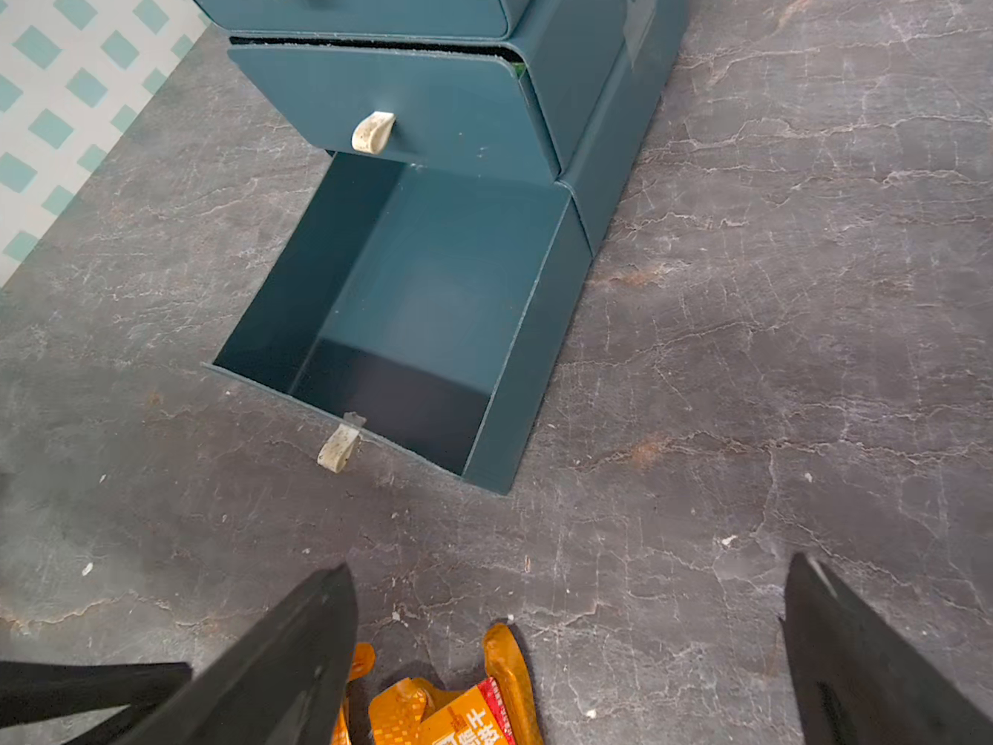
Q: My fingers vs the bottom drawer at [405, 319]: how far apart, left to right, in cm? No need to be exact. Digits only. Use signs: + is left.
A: 11
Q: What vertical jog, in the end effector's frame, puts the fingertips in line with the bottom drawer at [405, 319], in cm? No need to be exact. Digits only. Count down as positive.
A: 6
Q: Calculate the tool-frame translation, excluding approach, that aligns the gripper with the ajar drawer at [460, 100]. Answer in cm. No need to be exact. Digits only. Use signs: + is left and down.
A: [5, -7]
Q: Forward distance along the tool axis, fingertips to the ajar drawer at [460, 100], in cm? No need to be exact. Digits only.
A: 19
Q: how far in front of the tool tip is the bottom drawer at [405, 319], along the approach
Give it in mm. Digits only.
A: 250
